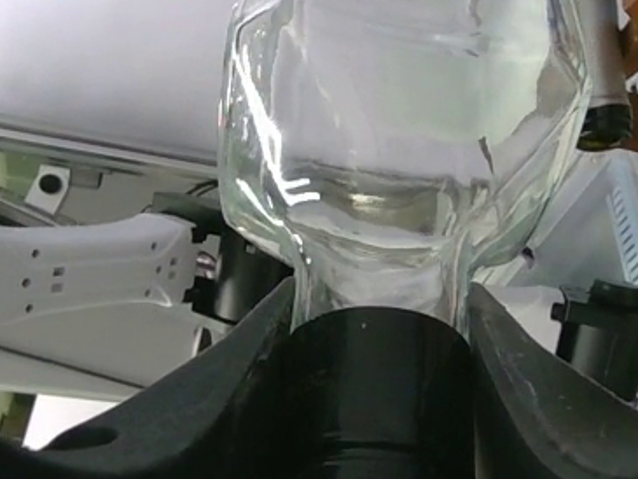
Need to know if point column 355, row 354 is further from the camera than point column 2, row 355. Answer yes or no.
no
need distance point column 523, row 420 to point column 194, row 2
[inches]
27.6 inches
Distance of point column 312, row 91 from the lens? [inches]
4.9 inches
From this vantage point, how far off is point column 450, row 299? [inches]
4.6 inches
